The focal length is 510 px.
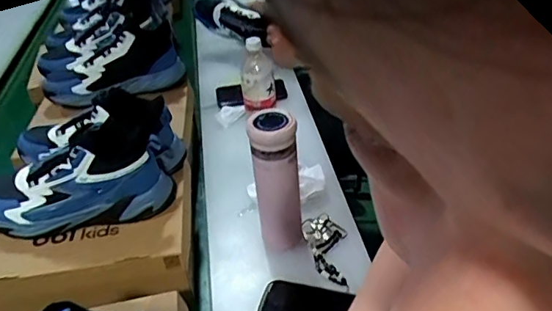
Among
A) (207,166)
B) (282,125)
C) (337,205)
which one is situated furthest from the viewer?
(207,166)

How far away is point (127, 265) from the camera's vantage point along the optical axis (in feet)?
2.286

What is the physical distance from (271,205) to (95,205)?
0.254 m

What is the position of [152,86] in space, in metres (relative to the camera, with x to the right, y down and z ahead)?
(-0.267, -0.149, 1.095)

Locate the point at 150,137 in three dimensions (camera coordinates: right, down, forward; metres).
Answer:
(-0.184, -0.026, 0.749)

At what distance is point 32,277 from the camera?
0.689 metres

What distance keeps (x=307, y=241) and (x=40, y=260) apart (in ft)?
1.270

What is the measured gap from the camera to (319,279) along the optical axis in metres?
0.745

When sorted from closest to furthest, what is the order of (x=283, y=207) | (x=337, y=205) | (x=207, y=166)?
1. (x=283, y=207)
2. (x=337, y=205)
3. (x=207, y=166)

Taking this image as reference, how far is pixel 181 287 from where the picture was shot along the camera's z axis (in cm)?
72.8

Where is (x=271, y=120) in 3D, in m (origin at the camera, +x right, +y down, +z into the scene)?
(-0.006, -0.047, 0.691)

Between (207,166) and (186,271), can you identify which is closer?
(186,271)

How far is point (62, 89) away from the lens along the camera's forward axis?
1.037 m

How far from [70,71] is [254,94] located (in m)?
0.381

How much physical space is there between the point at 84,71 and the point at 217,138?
0.309m

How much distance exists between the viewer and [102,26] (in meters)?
1.088

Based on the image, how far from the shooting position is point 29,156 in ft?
2.806

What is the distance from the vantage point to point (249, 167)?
1.159 m

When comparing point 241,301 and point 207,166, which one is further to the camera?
point 207,166

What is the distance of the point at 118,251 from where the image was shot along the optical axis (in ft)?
2.311

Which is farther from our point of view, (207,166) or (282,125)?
(207,166)

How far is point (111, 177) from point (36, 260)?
0.155 m

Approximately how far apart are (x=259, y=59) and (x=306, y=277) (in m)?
0.468
